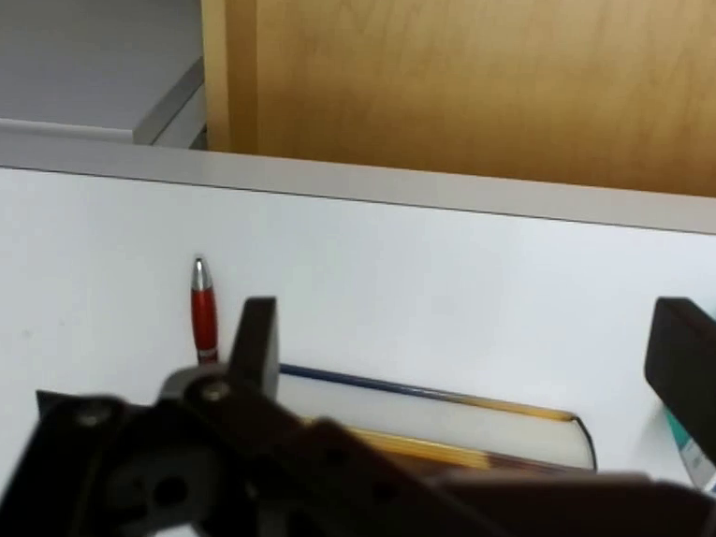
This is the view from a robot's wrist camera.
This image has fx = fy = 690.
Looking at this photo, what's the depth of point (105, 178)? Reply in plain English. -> The z-distance from the camera to point (105, 178) is 320 mm.
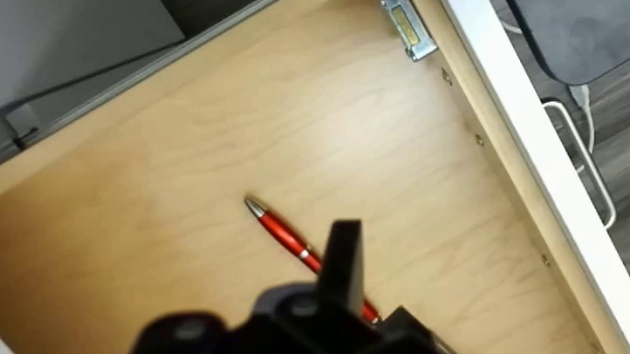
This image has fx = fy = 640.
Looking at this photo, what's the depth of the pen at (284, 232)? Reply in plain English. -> The z-distance from the camera to the pen at (284, 232) is 453 mm.
